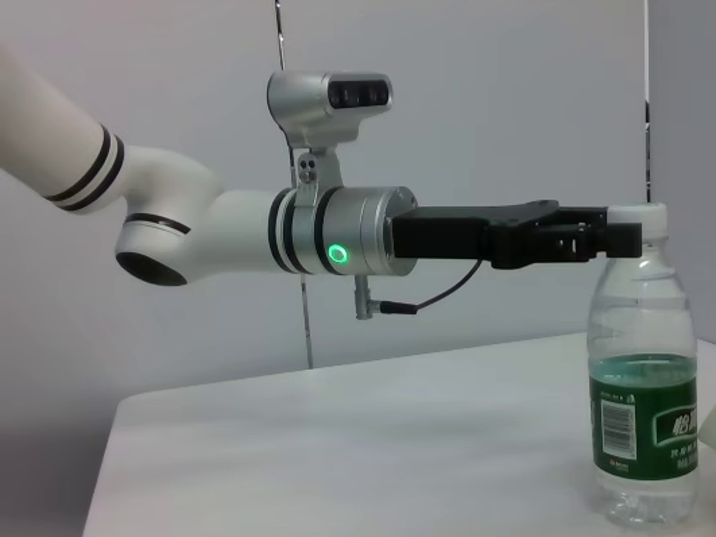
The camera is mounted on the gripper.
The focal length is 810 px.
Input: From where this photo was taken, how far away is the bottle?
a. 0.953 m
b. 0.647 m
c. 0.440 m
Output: c
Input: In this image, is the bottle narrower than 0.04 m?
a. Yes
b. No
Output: b
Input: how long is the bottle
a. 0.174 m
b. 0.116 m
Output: a
